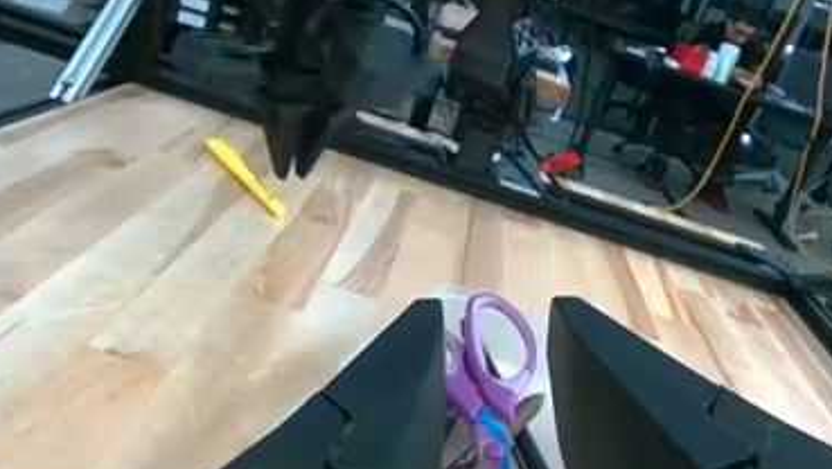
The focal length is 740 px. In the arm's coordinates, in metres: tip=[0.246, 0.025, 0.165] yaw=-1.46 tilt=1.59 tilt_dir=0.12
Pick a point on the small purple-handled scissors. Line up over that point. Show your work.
Small purple-handled scissors: at (483, 395)
Going straight down, the gripper lands: below the picture
Offset right in the picture: about 0.049 m
Offset up in the picture: about 0.217 m
Picture right, in the arm's axes = (cos(yaw), sin(yaw)) = (cos(-1.46), sin(-1.46)) = (0.111, -0.994)
Picture up, in the arm's axes = (-sin(yaw), cos(yaw)) = (0.994, 0.111)
Move = offset right * picture right + offset up * picture up = 0.049 * (0.111, -0.994) + 0.217 * (0.994, 0.111) = (0.221, -0.025) m
Target = tip + move = (0.246, 0.025) + (0.221, -0.025) = (0.467, 0.000) m
Distance to move = sqrt(0.221^2 + (-0.025)^2) = 0.222 m
Lined up before the move (within 0.02 m)? 0.222 >= 0.02, so no
